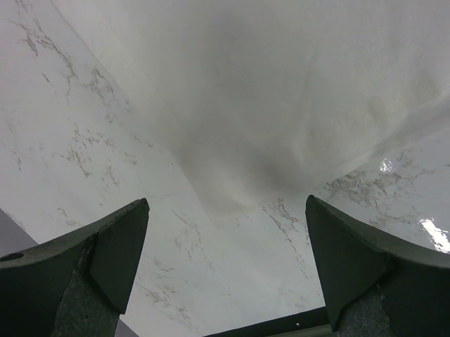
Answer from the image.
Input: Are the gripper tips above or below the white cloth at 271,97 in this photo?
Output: below
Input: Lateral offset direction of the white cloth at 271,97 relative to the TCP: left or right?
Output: right
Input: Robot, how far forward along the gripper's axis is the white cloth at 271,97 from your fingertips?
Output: 4.1 cm
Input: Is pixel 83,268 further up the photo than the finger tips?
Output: no
